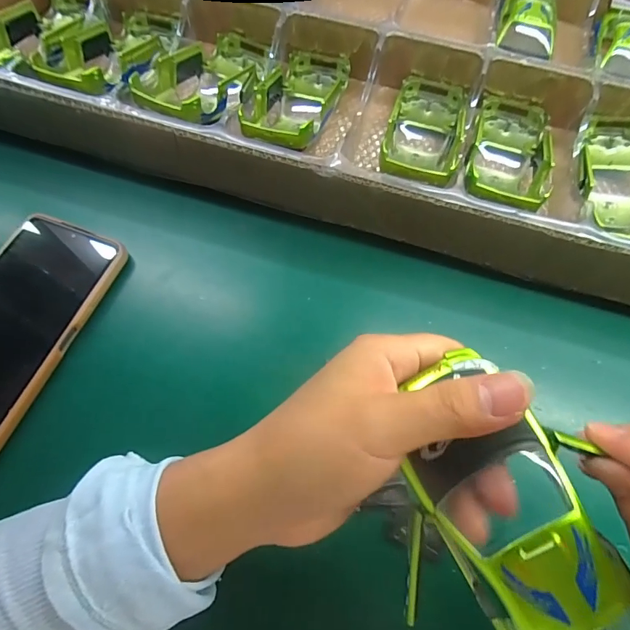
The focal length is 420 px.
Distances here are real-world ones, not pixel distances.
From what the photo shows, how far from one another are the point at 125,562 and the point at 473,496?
0.130m

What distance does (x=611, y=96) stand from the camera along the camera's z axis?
1.039 feet

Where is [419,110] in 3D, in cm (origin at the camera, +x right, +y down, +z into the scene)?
(8.8, -17.2, 35.0)

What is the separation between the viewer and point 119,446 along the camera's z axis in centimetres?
24.6

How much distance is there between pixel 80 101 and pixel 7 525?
0.263 m

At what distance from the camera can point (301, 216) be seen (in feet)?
1.007

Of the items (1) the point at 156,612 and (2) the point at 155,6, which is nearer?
(1) the point at 156,612

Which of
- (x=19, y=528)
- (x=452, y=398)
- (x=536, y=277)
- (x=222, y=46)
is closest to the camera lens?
(x=452, y=398)

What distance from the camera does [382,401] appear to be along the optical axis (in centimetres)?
13.5

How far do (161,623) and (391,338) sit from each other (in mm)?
144

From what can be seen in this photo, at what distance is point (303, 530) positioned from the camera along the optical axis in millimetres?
159

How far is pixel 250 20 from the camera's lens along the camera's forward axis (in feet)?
1.159

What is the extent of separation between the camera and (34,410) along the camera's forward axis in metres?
0.251

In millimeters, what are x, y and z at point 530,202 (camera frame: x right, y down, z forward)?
(134, -70, 257)

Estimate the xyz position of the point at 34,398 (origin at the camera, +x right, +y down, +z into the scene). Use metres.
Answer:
(-0.169, 0.050, 0.250)

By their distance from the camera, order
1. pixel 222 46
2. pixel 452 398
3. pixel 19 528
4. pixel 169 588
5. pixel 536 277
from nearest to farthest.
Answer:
pixel 452 398
pixel 169 588
pixel 19 528
pixel 536 277
pixel 222 46

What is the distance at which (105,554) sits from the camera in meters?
0.153

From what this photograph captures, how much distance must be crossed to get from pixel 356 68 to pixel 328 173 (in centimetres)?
14.1

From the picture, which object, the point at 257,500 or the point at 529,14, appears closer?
the point at 257,500

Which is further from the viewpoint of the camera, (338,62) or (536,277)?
(338,62)

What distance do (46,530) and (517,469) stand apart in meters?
0.185

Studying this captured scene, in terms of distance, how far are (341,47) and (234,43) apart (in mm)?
97

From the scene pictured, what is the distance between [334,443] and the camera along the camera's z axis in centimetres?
13.3
